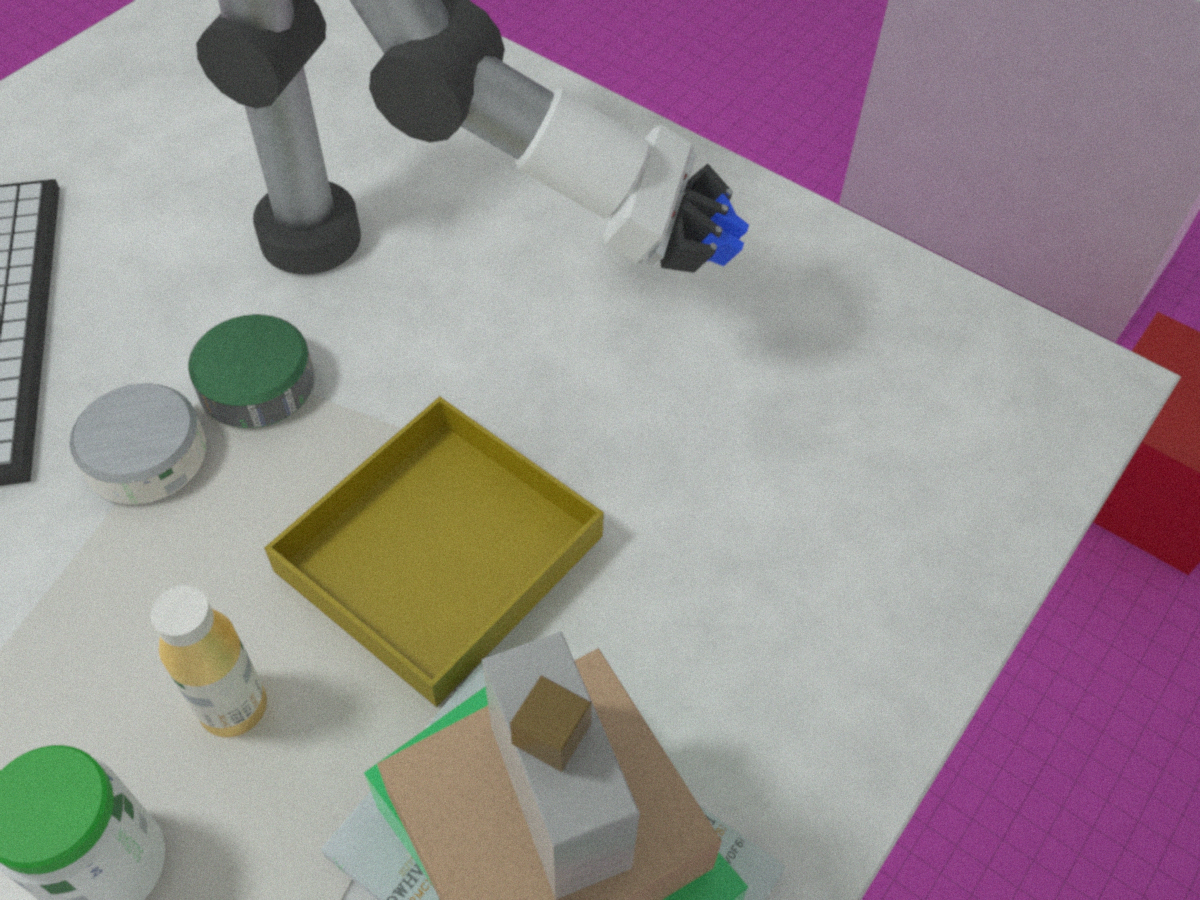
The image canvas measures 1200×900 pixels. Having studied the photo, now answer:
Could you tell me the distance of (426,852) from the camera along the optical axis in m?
0.580

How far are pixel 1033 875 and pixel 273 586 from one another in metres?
1.228

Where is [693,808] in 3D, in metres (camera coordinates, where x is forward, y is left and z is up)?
(0.595, -0.046, -0.177)

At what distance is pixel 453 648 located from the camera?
2.528 feet

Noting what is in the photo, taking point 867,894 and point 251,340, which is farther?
point 867,894

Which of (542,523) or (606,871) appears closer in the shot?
(606,871)

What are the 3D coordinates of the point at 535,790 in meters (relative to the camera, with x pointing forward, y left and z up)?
(0.516, 0.028, -0.145)

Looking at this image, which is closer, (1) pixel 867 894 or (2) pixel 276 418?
(2) pixel 276 418

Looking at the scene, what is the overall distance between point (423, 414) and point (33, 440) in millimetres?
281

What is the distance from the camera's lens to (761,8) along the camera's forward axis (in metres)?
2.703

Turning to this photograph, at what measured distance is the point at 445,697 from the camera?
29.63 inches

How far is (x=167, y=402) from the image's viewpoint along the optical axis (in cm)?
84.0

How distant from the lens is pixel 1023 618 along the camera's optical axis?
797mm

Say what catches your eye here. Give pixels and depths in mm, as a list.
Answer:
- block (551,723): 507 mm
- box (576,799): 514 mm

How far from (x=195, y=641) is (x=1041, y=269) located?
184.6 centimetres

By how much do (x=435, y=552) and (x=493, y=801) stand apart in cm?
24.7

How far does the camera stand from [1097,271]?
207.1 cm

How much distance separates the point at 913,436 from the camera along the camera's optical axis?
0.882 m
